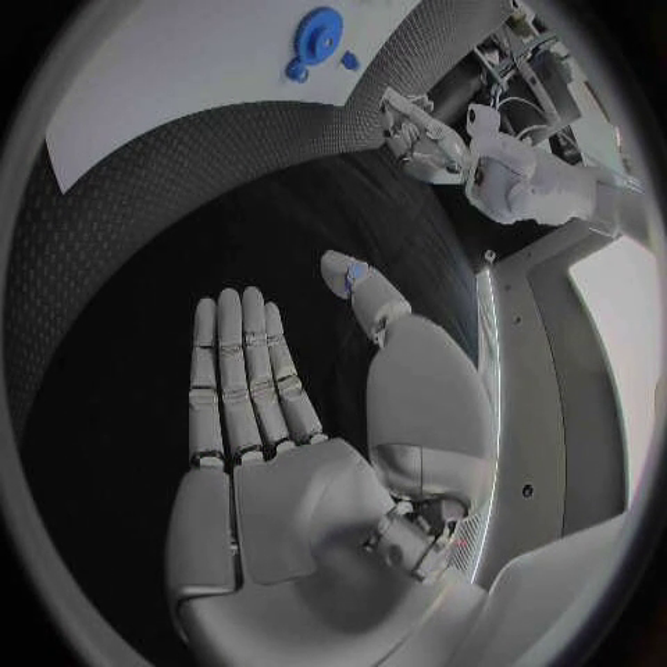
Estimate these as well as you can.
Where along the depth axis is the spot at pixel 263,128, counting from the camera? Reply in plain English. -> The spot at pixel 263,128 sits about 7.2 inches away.
How much distance separates the camera from the spot at pixel 186,174? Reply in plain English. -> About 5.5 inches.
The spot at pixel 220,139 is how far from the camera? Reply in plain English. -> Close to 5.6 inches.
What's the depth of the spot at pixel 210,145 in this frame? Reply in plain English. -> About 5.5 inches from the camera.
Distance between the spot at pixel 220,139 and the spot at pixel 186,174 please
Reply in plain English. -> My estimate is 1.9 inches.
